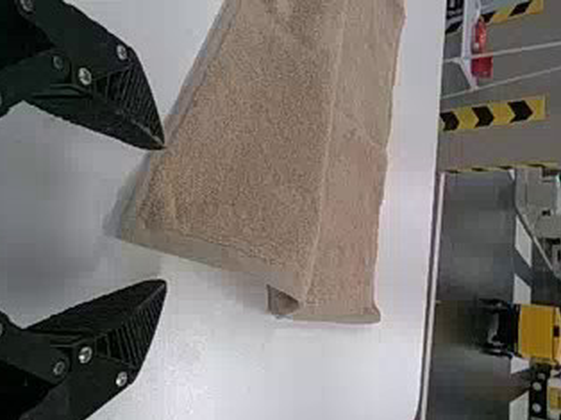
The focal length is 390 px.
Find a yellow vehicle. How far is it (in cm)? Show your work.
Position in the image: (527, 327)
Opposite edges: (519, 355), (526, 304)
Size in pixels = √((526 − 519)² + (355 − 304)²) = 51 px
Real size ≈ 54.5 cm
Depth = focal length × real size ÷ size in pixels = 390 × 54.5 ÷ 51 = 416.8 cm
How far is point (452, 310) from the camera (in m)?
3.448
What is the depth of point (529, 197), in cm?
632.7
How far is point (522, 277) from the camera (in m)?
6.743
